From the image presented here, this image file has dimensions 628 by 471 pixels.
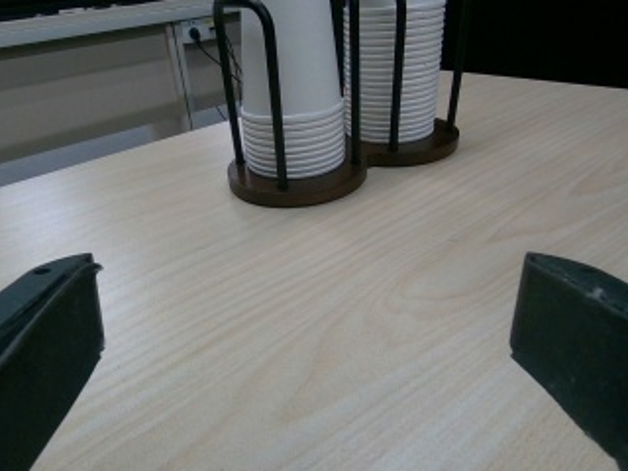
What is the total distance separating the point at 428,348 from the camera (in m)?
0.178

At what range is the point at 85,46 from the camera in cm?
127.4

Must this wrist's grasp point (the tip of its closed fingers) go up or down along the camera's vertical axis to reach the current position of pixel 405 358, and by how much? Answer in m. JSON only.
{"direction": "down", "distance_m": 0.043}

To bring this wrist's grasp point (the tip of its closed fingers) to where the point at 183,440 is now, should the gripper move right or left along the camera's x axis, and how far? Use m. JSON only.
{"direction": "left", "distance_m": 0.044}

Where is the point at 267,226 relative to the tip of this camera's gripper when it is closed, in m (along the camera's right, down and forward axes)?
(-0.029, -0.012, 0.155)

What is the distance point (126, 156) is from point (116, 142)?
4.021ft

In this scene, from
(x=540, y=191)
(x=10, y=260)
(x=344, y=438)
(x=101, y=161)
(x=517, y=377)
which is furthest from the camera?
(x=101, y=161)

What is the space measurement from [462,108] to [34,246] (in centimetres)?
41.9

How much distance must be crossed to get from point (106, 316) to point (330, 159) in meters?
0.180

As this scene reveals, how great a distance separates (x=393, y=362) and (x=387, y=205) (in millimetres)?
135

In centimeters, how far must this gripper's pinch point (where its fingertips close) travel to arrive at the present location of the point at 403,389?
7.8

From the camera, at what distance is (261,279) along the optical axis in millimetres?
221

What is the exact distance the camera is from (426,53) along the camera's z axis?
0.320 metres

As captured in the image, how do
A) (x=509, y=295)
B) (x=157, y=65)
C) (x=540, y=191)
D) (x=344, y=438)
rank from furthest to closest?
(x=157, y=65), (x=540, y=191), (x=509, y=295), (x=344, y=438)

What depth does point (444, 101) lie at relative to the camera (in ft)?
1.621

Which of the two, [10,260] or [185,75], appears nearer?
[10,260]

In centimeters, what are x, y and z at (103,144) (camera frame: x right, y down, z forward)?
(-75.1, -32.6, 144.0)

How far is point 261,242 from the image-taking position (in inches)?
9.90

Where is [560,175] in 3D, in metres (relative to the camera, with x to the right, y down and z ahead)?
(0.171, -0.042, 0.315)

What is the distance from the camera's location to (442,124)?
1.239 feet

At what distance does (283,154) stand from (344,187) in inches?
1.94

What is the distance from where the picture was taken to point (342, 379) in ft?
0.541

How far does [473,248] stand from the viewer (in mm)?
240

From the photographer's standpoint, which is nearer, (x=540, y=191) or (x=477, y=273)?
(x=477, y=273)

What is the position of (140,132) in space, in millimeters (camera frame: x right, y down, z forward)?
(-637, -378, 1498)

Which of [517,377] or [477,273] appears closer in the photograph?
[517,377]
